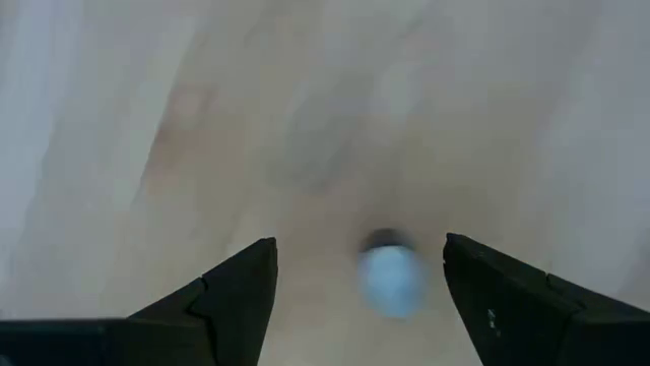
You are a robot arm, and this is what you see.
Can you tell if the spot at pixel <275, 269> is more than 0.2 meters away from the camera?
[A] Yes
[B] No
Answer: [B]
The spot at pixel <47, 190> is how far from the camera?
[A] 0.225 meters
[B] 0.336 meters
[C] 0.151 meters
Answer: [C]
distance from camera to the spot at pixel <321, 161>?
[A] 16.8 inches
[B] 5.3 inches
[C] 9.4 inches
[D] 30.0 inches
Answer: [B]
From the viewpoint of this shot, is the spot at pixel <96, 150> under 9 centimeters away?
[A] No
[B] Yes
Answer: [A]
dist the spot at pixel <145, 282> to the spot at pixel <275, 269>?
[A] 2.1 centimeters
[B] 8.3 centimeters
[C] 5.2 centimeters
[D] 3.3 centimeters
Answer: [B]
